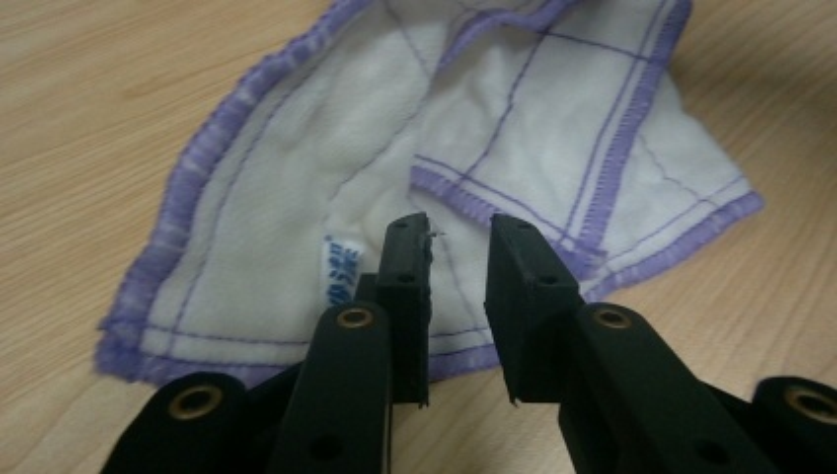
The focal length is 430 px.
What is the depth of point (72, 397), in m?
0.114
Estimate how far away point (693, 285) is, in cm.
13.6
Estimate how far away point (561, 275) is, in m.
0.074
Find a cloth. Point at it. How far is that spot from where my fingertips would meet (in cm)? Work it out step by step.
Where the fingertips would meet: pixel (455, 265), depth: about 11.4 cm
Cloth: pixel (462, 111), depth: about 15.7 cm
Ahead = object depth - fingertip depth = 15.7 - 11.4 = 4.3 cm
Right of the fingertips: about 0.7 cm
Down from the fingertips: about -5.3 cm
Distance = sqrt(ahead^2 + right^2 + down^2) = sqrt(4.3^2 + 0.7^2 + (-5.3)^2) = 6.9 cm
